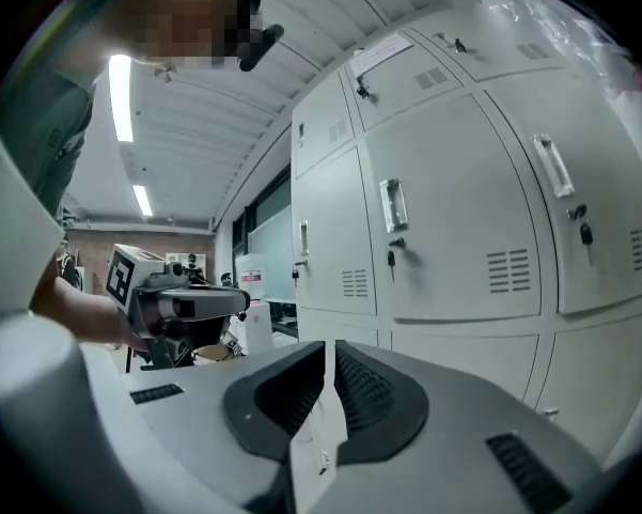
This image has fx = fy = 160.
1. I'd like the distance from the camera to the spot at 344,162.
around 1.3 ft
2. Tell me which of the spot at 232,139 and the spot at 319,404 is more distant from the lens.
the spot at 232,139
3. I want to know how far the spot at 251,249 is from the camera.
around 9.0 ft
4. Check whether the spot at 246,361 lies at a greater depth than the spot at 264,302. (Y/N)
N
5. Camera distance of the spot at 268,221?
around 7.7 ft
